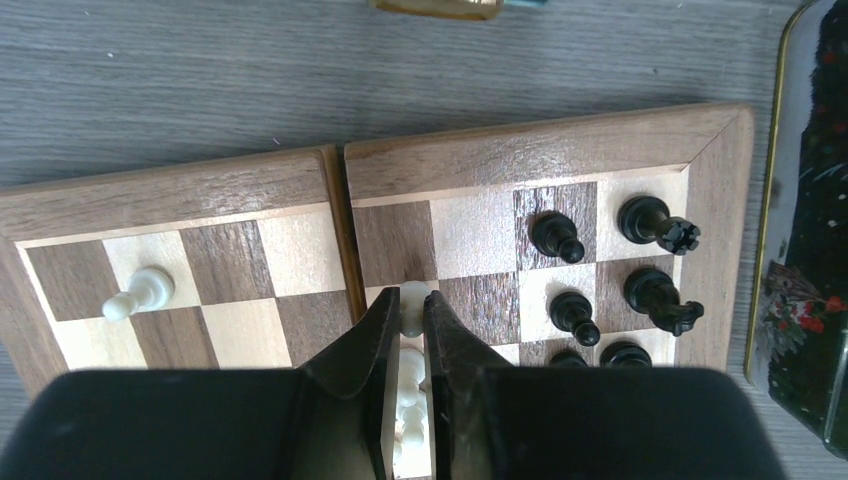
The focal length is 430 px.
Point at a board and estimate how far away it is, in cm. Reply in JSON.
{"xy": [451, 190], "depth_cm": 15.4}
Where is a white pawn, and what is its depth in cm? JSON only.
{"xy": [148, 294], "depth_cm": 15.4}
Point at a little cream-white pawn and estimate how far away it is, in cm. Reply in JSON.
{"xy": [416, 290], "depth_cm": 14.1}
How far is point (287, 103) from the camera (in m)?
0.170
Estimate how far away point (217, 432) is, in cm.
3.1
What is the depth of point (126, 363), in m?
0.175
